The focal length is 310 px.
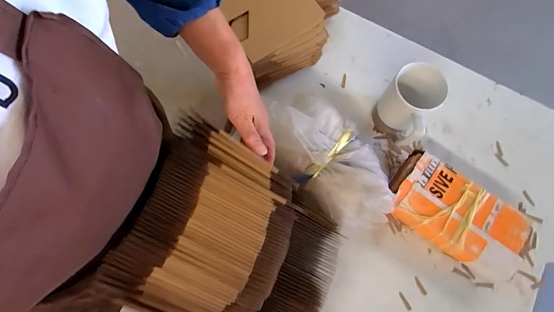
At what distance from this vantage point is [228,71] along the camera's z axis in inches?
15.16

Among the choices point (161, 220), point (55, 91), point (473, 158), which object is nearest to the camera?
point (55, 91)

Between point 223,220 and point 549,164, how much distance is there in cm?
63.4

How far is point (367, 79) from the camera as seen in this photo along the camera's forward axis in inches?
25.99

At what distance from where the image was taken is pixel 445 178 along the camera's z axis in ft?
1.785

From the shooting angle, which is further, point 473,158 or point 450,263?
point 473,158

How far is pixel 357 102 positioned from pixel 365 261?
30.6 cm

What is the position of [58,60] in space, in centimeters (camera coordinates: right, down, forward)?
(-12.7, -5.5, 18.0)

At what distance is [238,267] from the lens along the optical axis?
34.9cm

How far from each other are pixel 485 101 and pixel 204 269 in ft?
2.094

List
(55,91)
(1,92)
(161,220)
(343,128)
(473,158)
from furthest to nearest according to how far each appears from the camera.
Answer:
(473,158)
(343,128)
(161,220)
(55,91)
(1,92)

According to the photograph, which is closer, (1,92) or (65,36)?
(1,92)

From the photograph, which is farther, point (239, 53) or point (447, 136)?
point (447, 136)

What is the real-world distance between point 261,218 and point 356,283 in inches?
11.18

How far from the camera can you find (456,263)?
0.556 m

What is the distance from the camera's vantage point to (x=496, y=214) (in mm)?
520

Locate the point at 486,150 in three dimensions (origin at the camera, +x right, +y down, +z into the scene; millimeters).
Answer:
(417, -11, 619)

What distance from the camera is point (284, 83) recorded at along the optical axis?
62.9 centimetres

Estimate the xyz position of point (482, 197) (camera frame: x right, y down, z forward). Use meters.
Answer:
(0.350, 0.072, 0.531)

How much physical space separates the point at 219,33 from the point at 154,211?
223 millimetres

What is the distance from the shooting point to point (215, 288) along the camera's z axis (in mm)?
341

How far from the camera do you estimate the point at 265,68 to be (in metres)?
0.585

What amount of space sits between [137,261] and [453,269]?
0.518 metres
